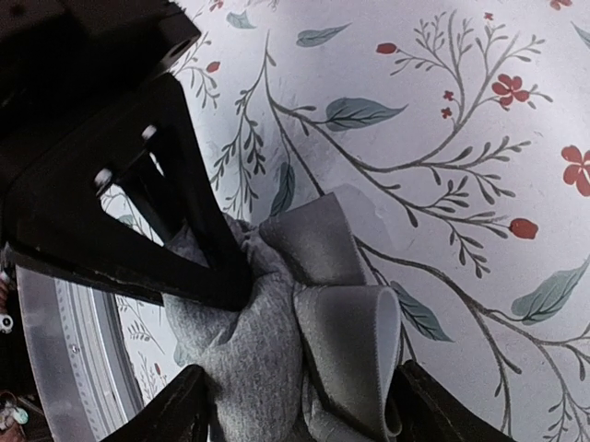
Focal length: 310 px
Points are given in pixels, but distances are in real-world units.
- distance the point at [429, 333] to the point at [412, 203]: 4.5 centimeters
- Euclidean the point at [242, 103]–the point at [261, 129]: 2.0 centimeters
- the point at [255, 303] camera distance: 10.0 centimeters
